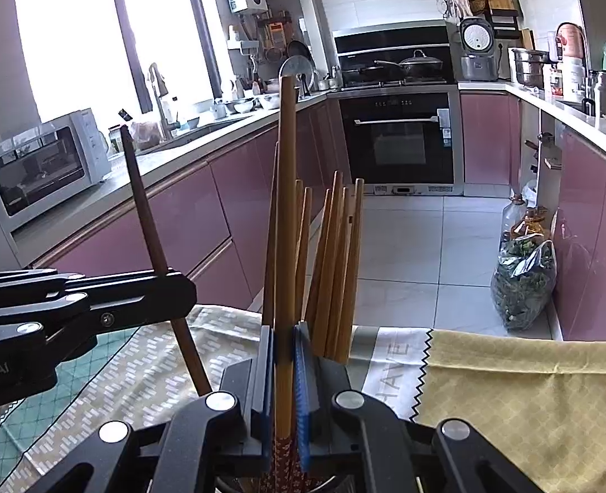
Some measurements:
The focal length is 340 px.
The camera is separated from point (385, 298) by 58.9 inches.
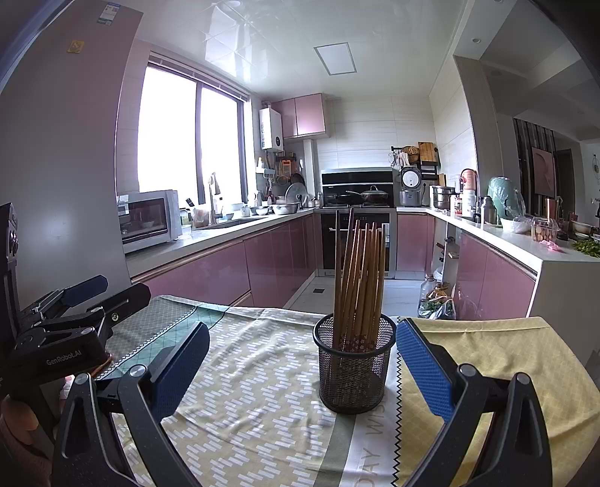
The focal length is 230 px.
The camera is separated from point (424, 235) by 86.0 inches.
